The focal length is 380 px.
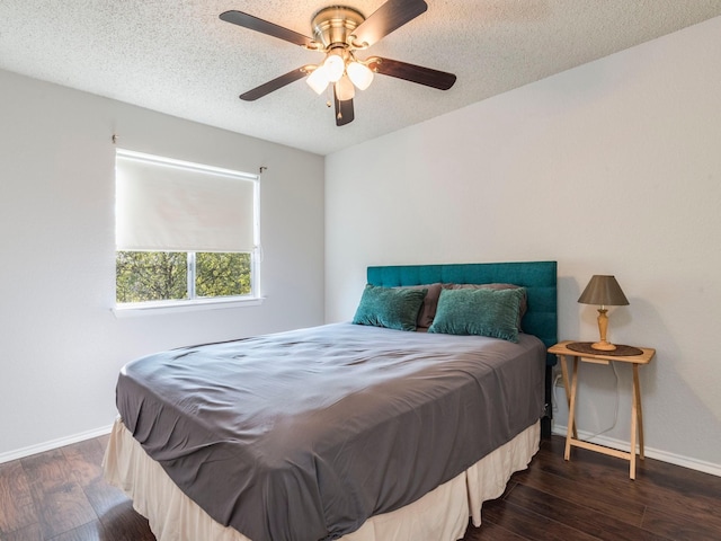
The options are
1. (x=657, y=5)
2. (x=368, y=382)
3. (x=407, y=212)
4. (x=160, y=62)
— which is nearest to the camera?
(x=368, y=382)

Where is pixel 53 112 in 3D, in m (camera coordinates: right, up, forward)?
(-2.20, 1.14, 2.72)

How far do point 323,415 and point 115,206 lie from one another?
271 centimetres

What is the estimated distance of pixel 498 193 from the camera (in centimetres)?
302

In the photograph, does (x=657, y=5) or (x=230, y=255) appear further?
(x=230, y=255)

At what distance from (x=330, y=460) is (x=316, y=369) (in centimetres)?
67

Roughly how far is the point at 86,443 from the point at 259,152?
2883 millimetres

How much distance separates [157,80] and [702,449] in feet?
13.7

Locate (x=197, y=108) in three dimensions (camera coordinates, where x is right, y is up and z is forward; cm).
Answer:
(-136, 135, 316)

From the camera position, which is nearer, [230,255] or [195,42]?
[195,42]

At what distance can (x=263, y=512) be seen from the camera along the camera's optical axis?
1.02 m

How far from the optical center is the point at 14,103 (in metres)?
2.57

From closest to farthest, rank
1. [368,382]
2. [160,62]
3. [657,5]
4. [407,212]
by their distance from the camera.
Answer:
1. [368,382]
2. [657,5]
3. [160,62]
4. [407,212]

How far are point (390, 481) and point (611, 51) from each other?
2.84m

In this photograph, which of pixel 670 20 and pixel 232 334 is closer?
pixel 670 20

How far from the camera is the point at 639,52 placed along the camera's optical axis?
7.78 feet

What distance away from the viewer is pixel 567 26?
7.06ft

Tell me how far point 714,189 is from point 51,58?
4067mm

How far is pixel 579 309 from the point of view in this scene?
104 inches

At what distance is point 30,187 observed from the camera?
262 centimetres

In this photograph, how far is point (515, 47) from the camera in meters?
2.35

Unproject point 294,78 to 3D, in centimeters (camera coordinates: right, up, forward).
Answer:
(-36, 104, 206)

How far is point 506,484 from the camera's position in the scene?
6.70 ft
